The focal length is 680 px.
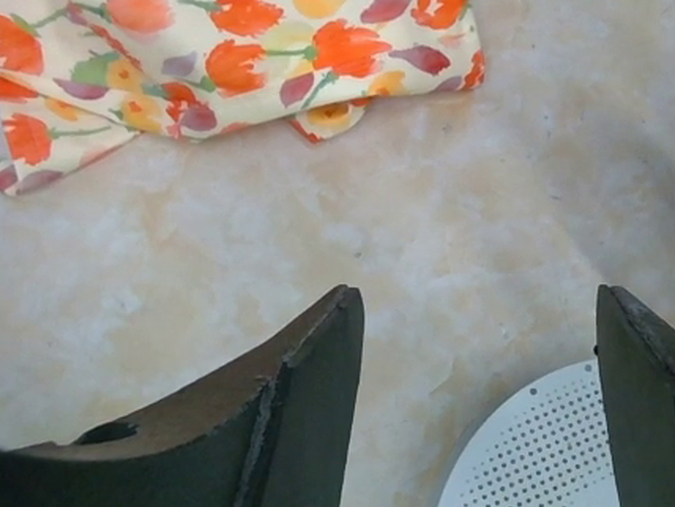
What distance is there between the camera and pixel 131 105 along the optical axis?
443 mm

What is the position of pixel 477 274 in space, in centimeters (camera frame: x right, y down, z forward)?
(8.5, 1.3, 40.8)

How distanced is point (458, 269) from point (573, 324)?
7.7 centimetres

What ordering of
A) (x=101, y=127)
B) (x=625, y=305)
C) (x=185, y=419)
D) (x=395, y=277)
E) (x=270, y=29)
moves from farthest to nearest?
(x=101, y=127) → (x=395, y=277) → (x=270, y=29) → (x=625, y=305) → (x=185, y=419)

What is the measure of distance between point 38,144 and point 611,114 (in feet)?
1.151

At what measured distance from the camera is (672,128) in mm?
421

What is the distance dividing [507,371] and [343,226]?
131 millimetres

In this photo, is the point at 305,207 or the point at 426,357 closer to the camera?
the point at 426,357

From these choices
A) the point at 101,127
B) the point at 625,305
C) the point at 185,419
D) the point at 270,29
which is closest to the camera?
the point at 185,419

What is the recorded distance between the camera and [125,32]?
1.283 ft

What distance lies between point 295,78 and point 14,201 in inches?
7.35

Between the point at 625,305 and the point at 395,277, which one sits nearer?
the point at 625,305

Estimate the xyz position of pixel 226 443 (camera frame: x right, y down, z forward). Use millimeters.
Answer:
(-11, 20, 76)

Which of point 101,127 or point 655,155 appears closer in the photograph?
point 655,155

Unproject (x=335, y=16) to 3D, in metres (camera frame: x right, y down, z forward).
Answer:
(-0.001, -0.136, 0.393)

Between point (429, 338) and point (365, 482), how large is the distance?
8.6 centimetres

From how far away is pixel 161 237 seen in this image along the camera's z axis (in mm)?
432

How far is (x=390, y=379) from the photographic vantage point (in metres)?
0.397

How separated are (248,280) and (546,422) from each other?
19.3 cm

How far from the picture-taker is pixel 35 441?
1.348ft

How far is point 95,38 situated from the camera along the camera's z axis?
0.447 meters

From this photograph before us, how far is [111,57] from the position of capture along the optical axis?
446mm

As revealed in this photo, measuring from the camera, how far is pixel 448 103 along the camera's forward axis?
439 mm
